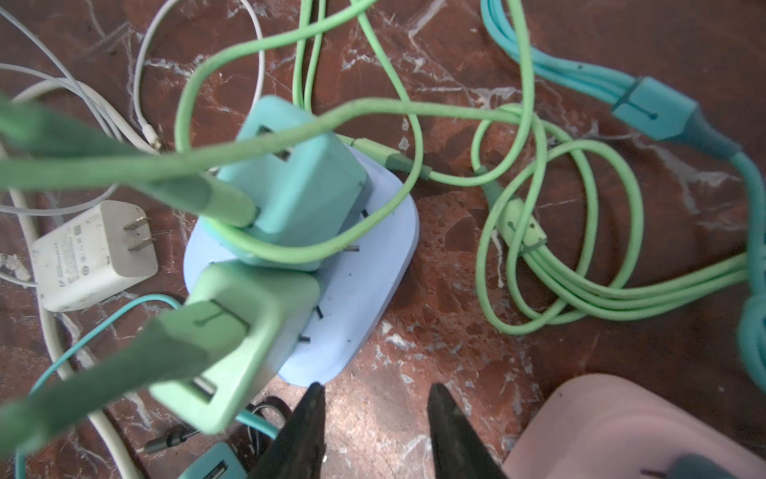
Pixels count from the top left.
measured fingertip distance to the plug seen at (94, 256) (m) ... 0.173
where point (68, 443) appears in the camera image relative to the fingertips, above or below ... below
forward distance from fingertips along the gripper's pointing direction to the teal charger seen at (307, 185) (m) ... 0.007
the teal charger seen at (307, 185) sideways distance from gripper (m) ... left: 0.016
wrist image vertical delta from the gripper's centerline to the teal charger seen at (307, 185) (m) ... up: 0.068
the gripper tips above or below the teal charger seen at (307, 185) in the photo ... below
